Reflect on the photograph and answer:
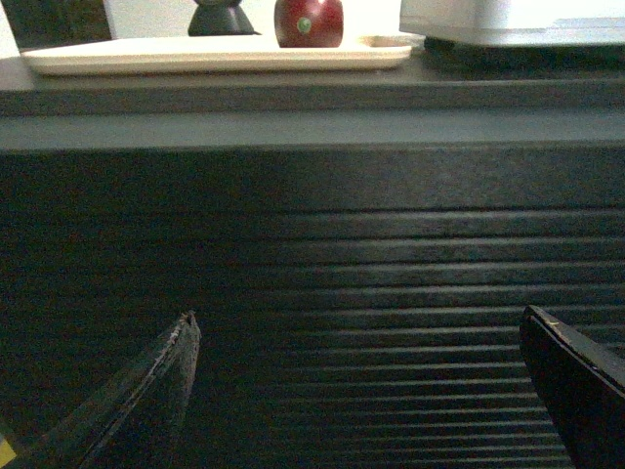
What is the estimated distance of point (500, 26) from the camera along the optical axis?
0.840ft

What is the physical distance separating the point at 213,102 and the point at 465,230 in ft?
0.65

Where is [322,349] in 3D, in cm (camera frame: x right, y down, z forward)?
(0.2, 9.4, 35.0)

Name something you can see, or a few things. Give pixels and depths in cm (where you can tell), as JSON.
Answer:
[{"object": "tray", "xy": [216, 55]}, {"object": "mango", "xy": [310, 21], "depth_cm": 36.8}, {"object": "scale", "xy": [518, 21], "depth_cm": 25.2}]

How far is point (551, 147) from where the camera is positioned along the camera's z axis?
26.1cm

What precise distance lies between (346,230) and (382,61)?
0.428 ft

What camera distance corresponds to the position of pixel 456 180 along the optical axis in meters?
0.27

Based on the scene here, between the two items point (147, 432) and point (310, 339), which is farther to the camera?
point (310, 339)

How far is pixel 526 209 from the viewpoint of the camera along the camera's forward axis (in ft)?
0.93

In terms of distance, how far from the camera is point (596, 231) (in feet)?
0.96

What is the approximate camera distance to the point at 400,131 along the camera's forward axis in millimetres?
265

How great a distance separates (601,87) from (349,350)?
267 millimetres

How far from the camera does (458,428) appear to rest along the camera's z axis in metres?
0.41

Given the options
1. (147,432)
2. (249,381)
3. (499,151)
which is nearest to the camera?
(147,432)

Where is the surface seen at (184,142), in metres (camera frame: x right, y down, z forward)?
(-0.093, -0.069, 0.268)

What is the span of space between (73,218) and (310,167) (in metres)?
0.18

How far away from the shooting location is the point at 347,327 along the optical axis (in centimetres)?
33.9

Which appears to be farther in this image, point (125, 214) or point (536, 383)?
point (125, 214)
